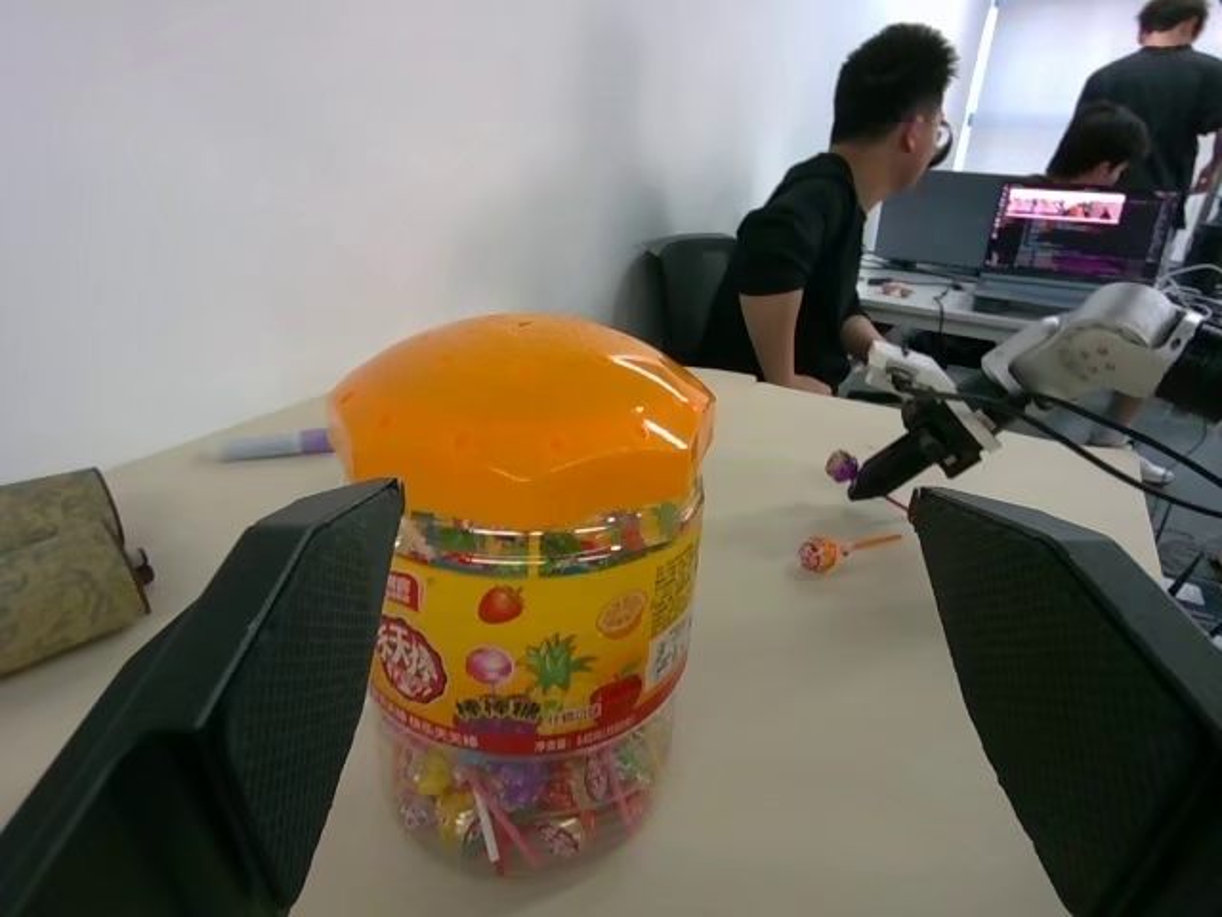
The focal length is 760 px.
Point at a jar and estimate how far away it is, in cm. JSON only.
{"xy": [526, 575], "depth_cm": 20.4}
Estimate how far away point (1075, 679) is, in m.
0.069
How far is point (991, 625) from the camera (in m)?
0.083
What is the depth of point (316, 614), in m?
0.072
